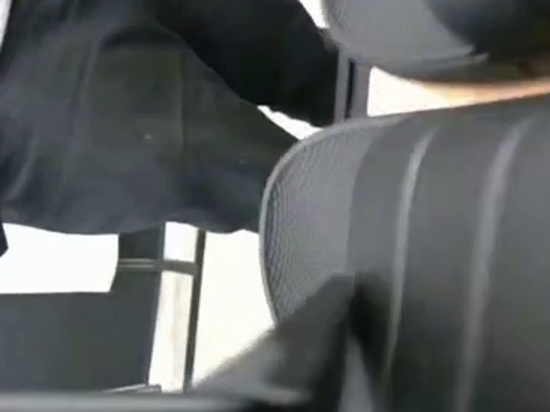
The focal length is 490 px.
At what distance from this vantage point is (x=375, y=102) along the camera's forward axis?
0.18 meters

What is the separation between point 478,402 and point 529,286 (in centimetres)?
2.1

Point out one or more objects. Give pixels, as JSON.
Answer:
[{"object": "person", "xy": [99, 87]}]

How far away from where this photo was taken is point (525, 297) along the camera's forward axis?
6.9 cm

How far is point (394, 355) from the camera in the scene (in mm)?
86

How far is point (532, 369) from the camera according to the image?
0.07m

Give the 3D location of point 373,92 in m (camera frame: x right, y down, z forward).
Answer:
(0.039, -0.044, 0.185)

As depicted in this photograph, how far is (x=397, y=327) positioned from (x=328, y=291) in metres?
0.01

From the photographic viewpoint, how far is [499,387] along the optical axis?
7.1cm

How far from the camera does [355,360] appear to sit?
9.4cm

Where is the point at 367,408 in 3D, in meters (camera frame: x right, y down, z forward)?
(0.018, 0.039, 0.091)

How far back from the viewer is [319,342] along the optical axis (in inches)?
2.78

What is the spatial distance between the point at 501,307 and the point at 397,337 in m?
0.02

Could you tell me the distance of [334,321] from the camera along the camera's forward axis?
7.8 centimetres

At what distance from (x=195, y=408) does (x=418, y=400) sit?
0.194ft
